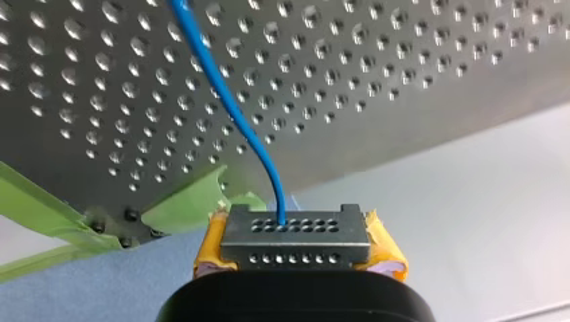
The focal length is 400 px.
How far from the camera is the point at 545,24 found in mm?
219

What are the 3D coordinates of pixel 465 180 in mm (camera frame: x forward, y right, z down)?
(355, 156, 7)

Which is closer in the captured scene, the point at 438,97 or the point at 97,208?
the point at 438,97

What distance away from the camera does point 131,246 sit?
1.083ft

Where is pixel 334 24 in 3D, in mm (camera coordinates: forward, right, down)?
(201, 23, -73)

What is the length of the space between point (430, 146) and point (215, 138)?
0.501ft

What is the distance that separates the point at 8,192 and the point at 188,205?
4.51 inches

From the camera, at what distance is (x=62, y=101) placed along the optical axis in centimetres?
21.4

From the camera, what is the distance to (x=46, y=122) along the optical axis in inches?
8.80

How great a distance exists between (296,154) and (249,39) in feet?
0.31

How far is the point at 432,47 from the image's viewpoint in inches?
8.66

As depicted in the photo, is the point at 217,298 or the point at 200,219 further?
the point at 200,219

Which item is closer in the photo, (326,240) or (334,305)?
(334,305)

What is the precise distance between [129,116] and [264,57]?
0.08 m

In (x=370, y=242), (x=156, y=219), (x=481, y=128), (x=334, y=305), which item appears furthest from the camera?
(x=156, y=219)

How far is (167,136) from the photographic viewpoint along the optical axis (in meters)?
0.24

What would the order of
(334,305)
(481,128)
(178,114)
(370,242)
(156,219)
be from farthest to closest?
(156,219)
(481,128)
(178,114)
(370,242)
(334,305)

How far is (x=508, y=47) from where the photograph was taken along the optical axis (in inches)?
8.96

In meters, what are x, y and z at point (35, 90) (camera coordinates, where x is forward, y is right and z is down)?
(0.207, -0.128, -0.042)

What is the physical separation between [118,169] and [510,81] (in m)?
0.25

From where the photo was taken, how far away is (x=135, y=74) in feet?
0.68

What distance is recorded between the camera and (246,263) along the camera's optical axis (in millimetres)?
113

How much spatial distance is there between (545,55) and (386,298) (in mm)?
226
